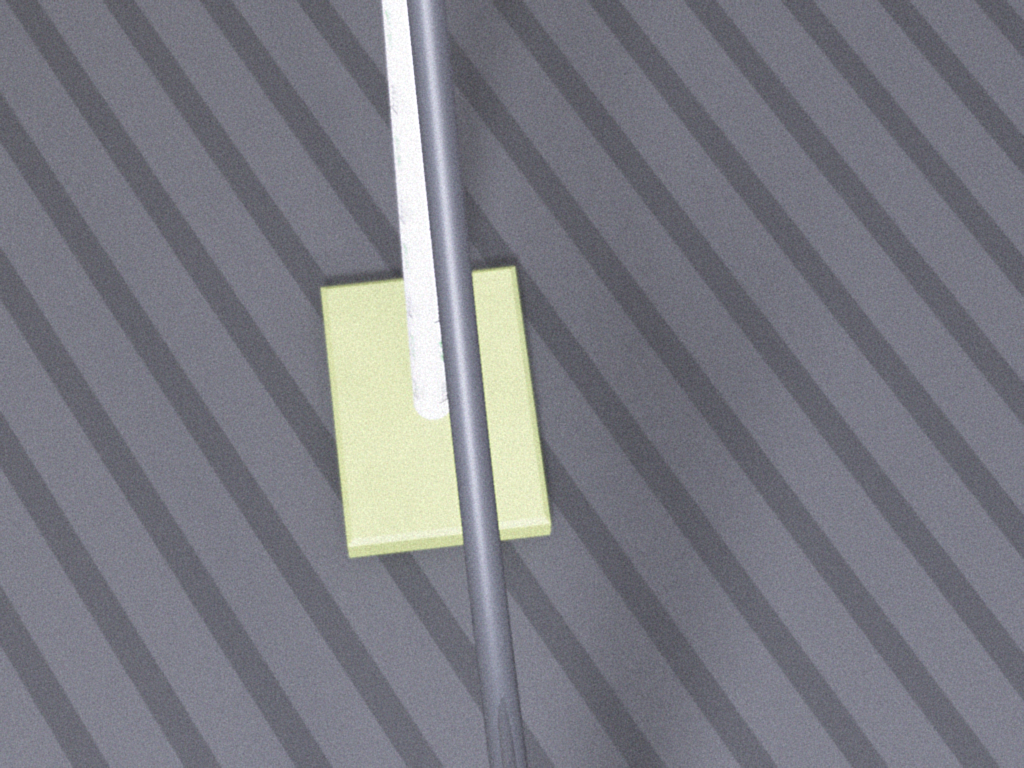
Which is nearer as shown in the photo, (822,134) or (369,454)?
(369,454)

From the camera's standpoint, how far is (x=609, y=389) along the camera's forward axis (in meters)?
0.909

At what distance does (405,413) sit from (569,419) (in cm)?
6.1

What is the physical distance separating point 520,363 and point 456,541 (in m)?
0.070

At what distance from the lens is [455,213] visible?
54.6 cm

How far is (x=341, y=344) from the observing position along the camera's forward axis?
899 mm

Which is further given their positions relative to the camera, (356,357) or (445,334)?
(356,357)

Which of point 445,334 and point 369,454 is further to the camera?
point 369,454

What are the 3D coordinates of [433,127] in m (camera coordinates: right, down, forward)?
(-0.017, -0.056, 0.540)

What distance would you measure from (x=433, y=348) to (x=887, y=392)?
0.596 feet

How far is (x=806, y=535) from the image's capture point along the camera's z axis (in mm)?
886

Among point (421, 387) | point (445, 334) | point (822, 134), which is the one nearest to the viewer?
point (445, 334)

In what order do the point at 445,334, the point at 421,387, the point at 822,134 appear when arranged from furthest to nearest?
1. the point at 822,134
2. the point at 421,387
3. the point at 445,334

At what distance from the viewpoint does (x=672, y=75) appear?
963mm

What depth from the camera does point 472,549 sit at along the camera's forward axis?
558mm

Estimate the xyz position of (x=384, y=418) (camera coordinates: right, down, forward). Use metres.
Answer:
(-0.046, 0.012, 0.888)

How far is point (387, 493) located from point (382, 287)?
0.081 metres

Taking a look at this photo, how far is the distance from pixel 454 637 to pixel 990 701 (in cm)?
18.8

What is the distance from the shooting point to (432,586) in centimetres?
87.8

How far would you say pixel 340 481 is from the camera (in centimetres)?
89.4

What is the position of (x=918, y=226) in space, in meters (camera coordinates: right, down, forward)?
(0.154, -0.060, 0.937)

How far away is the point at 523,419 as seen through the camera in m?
0.888
